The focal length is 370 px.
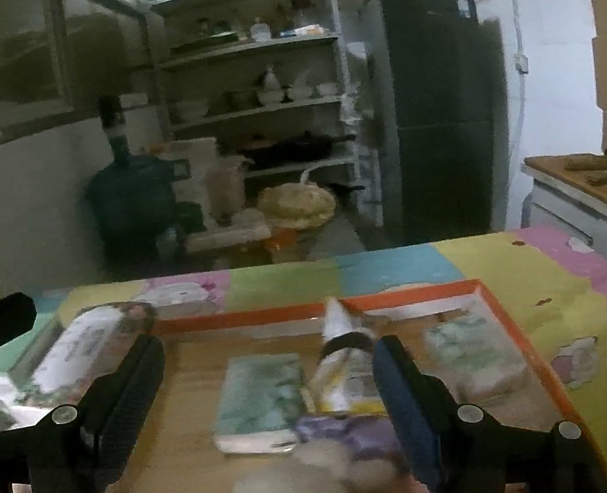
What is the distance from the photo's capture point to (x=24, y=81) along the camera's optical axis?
0.760 m

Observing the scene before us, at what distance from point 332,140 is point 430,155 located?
56.5cm

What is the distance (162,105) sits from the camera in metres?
1.751

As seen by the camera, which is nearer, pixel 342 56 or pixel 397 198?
pixel 342 56

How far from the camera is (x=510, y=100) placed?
1726mm

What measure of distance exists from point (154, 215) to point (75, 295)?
0.580 meters

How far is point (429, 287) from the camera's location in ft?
1.012

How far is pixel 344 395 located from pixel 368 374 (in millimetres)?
22

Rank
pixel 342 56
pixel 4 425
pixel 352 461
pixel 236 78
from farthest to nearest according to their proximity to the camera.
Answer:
pixel 236 78 > pixel 342 56 > pixel 4 425 > pixel 352 461

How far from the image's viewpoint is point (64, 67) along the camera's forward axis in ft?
3.199

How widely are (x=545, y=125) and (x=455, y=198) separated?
68.7 cm

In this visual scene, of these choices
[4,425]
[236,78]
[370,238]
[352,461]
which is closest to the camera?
[352,461]

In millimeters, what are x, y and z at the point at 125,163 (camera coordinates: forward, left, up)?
(960, 520, 246)

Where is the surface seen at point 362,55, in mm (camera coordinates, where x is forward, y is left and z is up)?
(2050, -394, 1190)

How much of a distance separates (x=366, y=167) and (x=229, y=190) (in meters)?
1.066

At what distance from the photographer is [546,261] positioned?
37.3 cm

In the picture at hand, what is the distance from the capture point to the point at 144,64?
5.814ft

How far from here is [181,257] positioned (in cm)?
106.1

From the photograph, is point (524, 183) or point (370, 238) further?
point (370, 238)

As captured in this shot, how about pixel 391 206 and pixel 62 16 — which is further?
pixel 391 206

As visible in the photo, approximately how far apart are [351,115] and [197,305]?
5.491 feet

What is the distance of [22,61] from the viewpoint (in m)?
0.741

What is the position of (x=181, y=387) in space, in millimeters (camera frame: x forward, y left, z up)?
(273, 99, -118)
